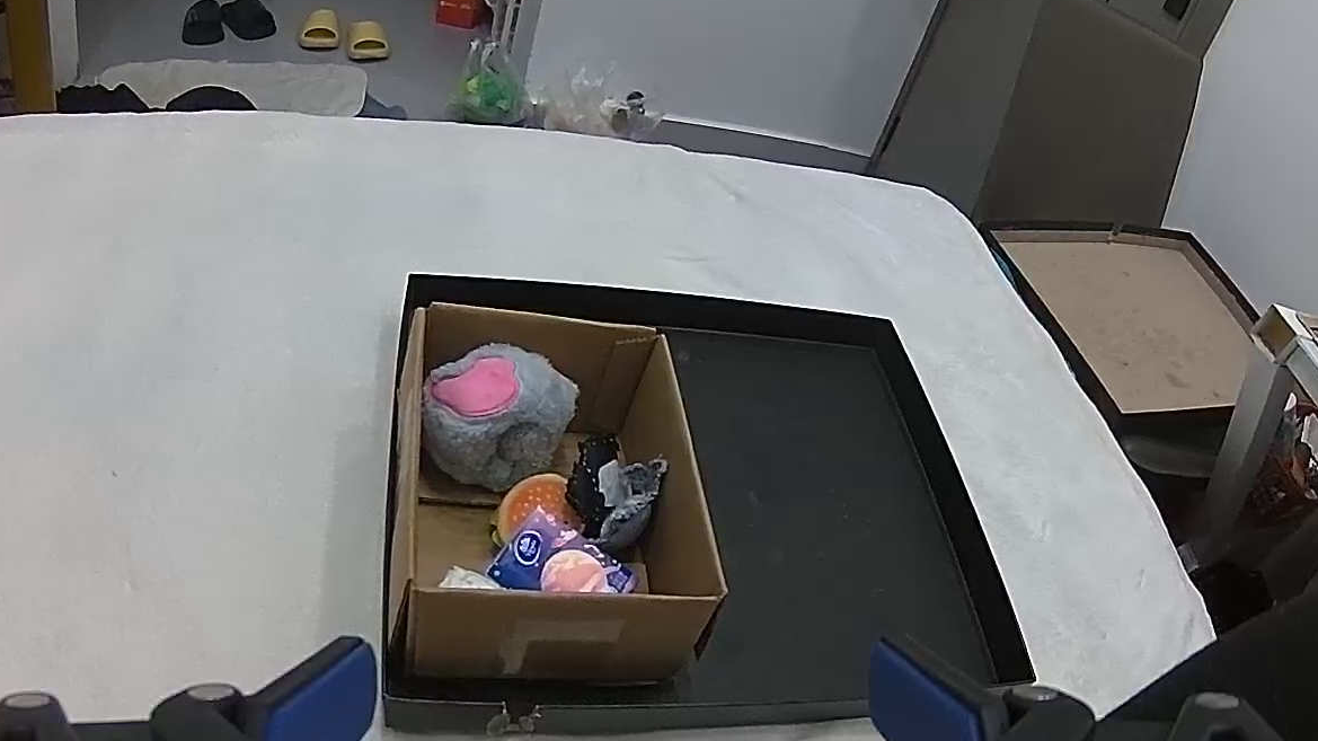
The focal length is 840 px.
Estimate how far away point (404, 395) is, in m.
0.47
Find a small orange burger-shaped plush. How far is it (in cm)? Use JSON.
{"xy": [545, 491], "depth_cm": 48.7}
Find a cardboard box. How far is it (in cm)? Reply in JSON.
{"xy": [645, 633], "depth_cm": 40.0}
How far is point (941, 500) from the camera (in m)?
0.61
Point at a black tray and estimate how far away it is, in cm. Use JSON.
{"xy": [846, 527], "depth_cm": 57.4}
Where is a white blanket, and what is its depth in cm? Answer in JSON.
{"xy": [62, 384], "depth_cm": 49.8}
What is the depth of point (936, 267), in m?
0.86
